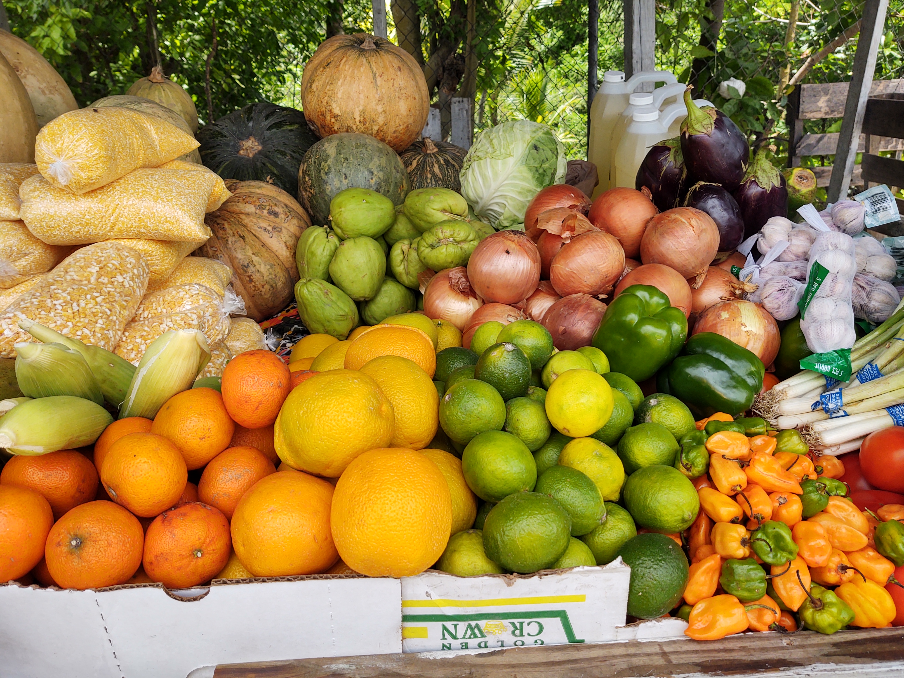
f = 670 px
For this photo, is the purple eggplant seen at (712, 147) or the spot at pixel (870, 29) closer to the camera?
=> The purple eggplant seen at (712, 147), I think.
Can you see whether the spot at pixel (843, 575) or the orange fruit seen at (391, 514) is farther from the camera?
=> The spot at pixel (843, 575) lies farther out.
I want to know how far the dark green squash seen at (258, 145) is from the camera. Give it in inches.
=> Looks like 43.4 inches.
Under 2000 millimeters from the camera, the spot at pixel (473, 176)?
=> yes
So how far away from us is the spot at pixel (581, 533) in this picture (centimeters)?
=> It's roughly 51.0 centimeters from the lens.
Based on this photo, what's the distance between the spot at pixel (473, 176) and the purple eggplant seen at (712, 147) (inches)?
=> About 13.4 inches, straight-line.
